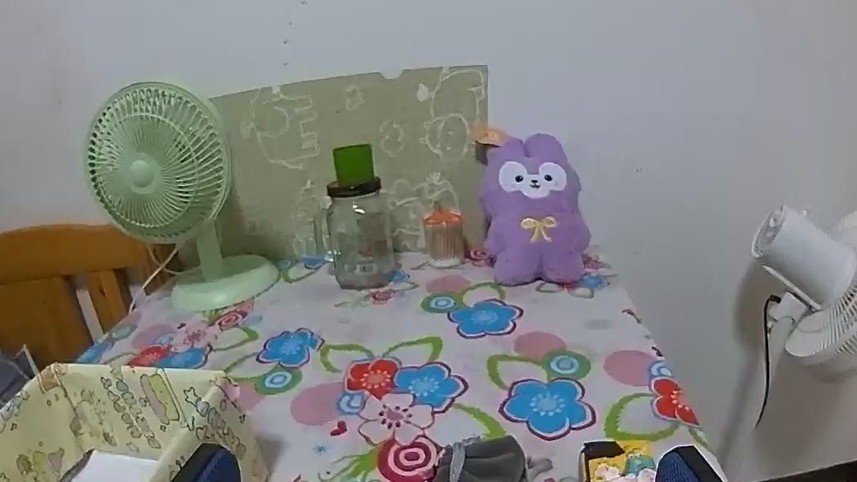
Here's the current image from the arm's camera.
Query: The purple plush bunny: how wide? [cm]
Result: 12.2
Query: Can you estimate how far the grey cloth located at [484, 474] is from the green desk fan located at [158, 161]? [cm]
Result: 50.7
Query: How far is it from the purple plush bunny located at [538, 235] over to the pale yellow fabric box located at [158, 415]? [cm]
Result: 47.7
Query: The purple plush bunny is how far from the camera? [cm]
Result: 62.3
